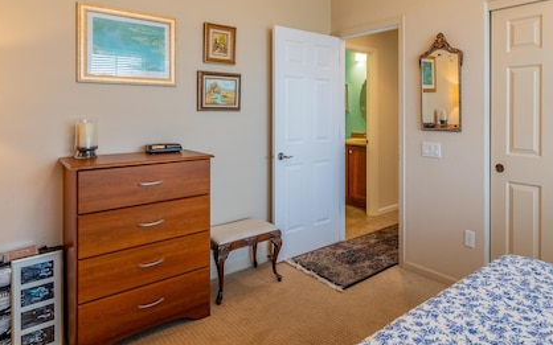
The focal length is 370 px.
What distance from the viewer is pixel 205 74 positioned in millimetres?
2925

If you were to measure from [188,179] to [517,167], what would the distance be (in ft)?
7.08

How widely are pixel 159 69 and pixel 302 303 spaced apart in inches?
76.3

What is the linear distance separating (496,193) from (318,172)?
159 centimetres

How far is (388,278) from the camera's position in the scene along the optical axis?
2972mm

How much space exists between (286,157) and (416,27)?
1.54 m

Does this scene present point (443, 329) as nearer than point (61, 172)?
Yes

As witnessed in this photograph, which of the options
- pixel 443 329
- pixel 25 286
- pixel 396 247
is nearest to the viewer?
pixel 443 329

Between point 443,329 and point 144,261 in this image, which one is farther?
point 144,261

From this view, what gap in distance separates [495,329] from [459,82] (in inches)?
78.6

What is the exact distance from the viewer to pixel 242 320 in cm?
252

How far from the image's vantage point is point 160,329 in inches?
97.6

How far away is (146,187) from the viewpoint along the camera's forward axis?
2.26 m

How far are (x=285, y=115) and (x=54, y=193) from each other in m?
1.71

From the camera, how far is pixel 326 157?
3551 mm

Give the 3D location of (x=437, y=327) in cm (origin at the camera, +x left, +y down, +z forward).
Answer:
(-46, 44, 104)

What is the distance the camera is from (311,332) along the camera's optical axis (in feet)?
7.64

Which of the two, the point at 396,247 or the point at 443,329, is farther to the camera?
the point at 396,247

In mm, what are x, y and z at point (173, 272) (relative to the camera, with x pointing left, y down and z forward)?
(593, 594, 2400)

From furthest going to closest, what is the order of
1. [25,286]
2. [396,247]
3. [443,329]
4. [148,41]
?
[396,247]
[148,41]
[25,286]
[443,329]

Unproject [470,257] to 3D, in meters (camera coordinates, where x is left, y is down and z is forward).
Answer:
(-1.44, 0.63, 2.60)

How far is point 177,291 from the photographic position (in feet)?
7.96

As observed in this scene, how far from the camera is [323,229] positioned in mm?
3636
